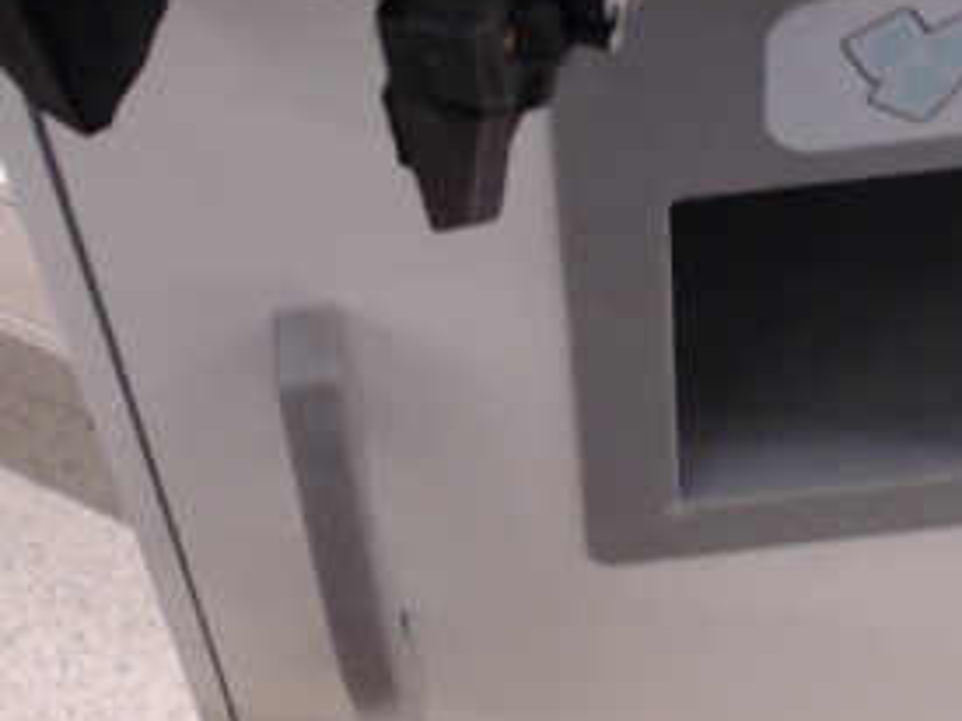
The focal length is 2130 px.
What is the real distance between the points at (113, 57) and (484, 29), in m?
0.079
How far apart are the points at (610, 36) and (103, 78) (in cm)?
8.3
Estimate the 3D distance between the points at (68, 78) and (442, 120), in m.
0.060
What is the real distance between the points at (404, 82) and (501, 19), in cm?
1.7
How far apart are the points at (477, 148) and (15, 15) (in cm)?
6.3
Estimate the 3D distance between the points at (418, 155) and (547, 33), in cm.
2.7
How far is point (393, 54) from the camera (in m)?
0.248
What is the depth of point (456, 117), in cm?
25.5
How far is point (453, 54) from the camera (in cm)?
24.3
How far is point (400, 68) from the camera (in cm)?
25.0
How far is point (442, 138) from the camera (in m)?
0.261
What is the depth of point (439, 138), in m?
0.261
